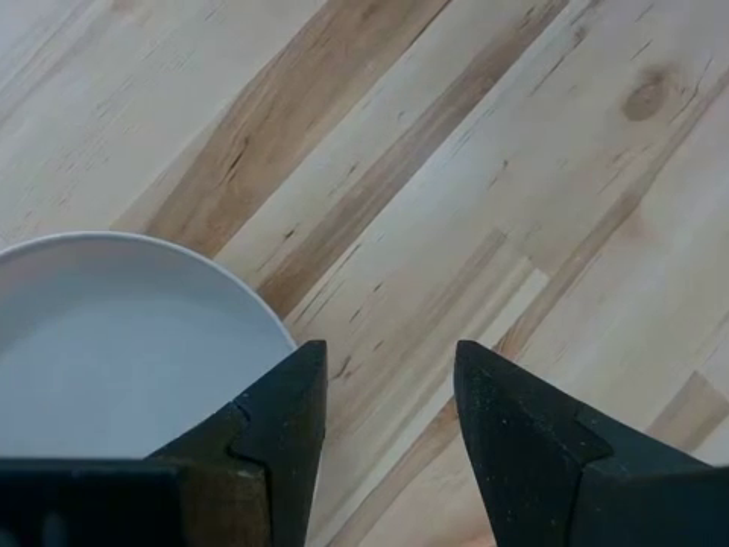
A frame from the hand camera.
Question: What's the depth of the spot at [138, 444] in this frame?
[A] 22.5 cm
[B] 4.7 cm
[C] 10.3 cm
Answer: [A] 22.5 cm

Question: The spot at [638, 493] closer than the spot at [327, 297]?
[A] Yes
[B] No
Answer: [A] Yes

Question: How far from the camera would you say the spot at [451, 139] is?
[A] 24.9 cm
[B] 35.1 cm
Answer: [A] 24.9 cm

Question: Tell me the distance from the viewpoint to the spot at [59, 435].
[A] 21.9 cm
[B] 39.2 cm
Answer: [A] 21.9 cm

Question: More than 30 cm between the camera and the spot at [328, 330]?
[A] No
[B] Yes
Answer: [A] No

